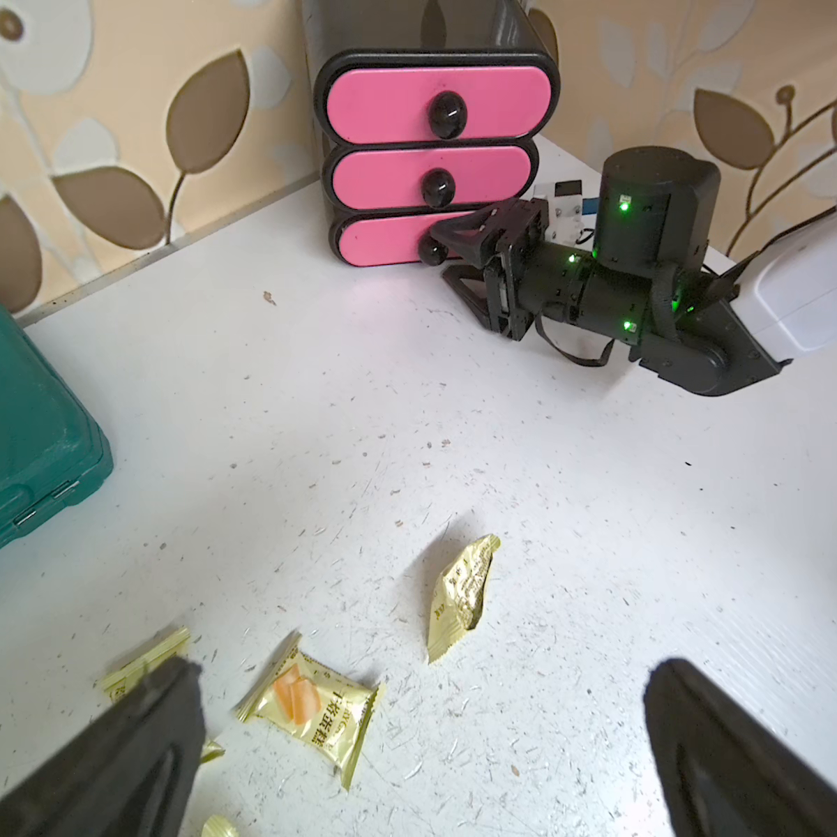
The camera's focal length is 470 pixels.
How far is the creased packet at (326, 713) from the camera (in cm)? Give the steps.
True size ≈ 7.1 cm
Edges: (264, 672), (363, 737)
Size in the image = √((363 - 264)² + (737 - 672)²) = 118 px
Distance from the camera = focal length × true size / size in the image = 470 × 7.1 / 118 = 28.3 cm
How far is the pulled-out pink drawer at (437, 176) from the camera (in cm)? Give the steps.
True size ≈ 19.2 cm
Edges: (323, 182), (535, 172)
Size in the image = √((535 - 323)² + (182 - 172)²) = 212 px
Distance from the camera = focal length × true size / size in the image = 470 × 19.2 / 212 = 42.6 cm
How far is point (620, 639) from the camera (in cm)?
33.5
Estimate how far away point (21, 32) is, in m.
0.327
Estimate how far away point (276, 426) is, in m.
0.390
